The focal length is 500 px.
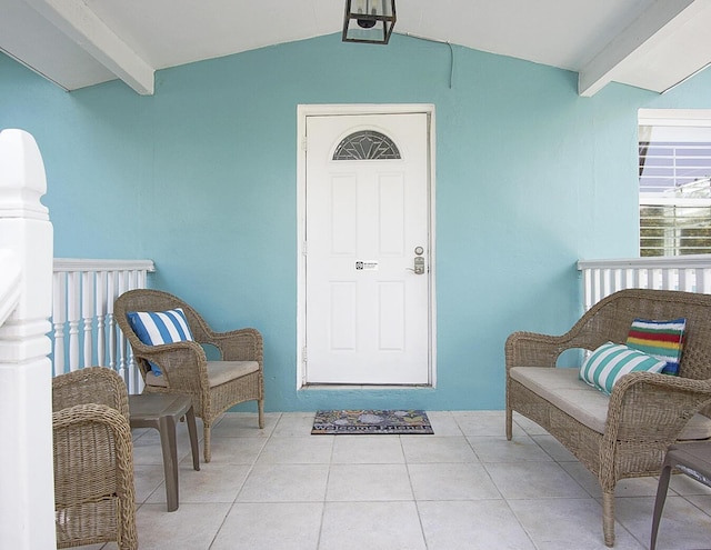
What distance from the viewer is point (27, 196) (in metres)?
0.85

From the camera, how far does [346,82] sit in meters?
3.60

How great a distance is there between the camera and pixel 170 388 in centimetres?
279

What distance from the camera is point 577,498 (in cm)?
223

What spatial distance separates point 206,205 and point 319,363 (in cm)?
143

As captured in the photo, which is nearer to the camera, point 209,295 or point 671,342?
point 671,342

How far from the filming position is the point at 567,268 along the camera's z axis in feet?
11.7

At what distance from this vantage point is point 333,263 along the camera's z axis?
12.2 ft

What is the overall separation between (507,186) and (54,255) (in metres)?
3.26

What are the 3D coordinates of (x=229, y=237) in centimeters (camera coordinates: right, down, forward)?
(-91, -27, 362)

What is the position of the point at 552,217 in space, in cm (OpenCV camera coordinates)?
(141, -41, 358)

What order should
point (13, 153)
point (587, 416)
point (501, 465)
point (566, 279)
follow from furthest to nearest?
1. point (566, 279)
2. point (501, 465)
3. point (587, 416)
4. point (13, 153)

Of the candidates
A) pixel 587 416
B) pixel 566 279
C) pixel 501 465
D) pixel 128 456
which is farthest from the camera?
pixel 566 279

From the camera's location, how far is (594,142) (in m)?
3.60

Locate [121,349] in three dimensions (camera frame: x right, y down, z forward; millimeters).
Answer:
(-1515, 482, 3248)

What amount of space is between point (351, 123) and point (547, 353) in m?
2.10

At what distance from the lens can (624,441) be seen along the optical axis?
6.05 feet

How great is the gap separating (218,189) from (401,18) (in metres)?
1.73

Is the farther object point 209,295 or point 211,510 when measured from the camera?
point 209,295

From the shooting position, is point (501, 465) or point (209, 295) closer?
point (501, 465)

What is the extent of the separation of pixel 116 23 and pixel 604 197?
3.41 meters

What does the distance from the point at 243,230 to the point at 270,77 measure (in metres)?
1.12

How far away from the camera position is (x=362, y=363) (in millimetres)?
3711
